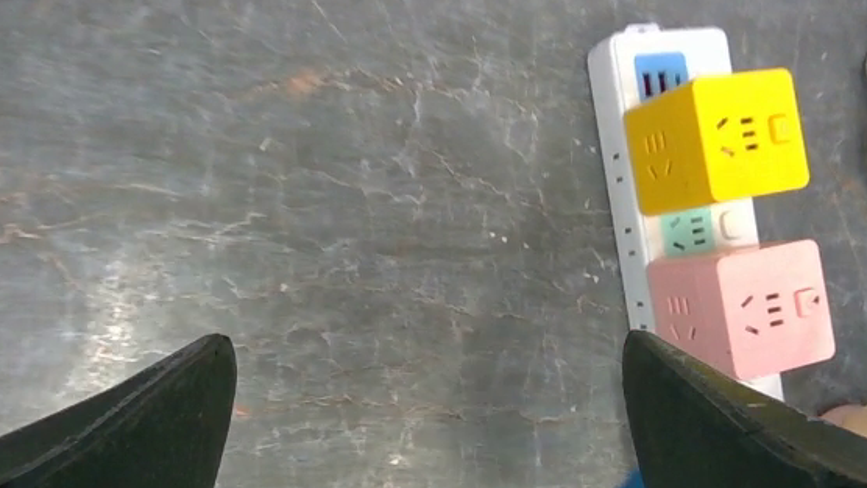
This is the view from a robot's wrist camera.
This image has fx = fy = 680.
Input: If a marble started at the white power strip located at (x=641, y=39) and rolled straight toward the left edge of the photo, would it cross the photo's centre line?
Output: Yes.
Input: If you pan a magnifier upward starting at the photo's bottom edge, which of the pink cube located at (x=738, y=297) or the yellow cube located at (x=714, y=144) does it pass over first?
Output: The pink cube.
